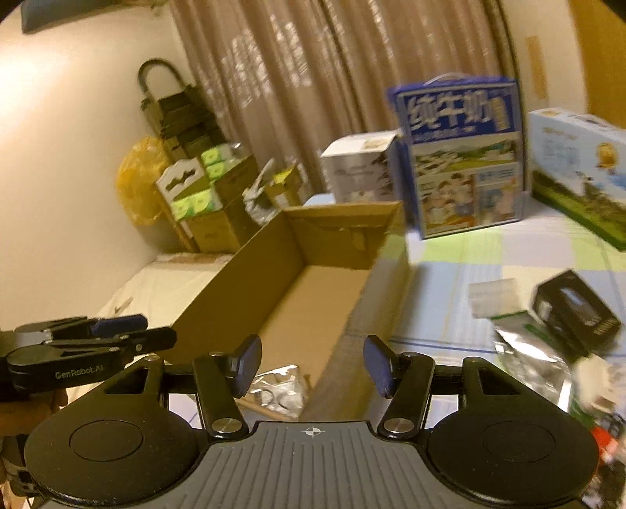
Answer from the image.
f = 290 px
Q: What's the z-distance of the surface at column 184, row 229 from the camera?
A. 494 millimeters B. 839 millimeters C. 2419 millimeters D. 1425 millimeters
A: D.
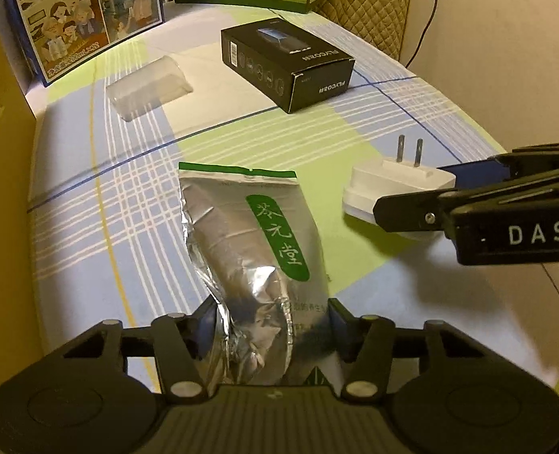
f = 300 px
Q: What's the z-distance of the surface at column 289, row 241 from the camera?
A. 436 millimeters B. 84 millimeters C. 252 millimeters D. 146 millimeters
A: D.
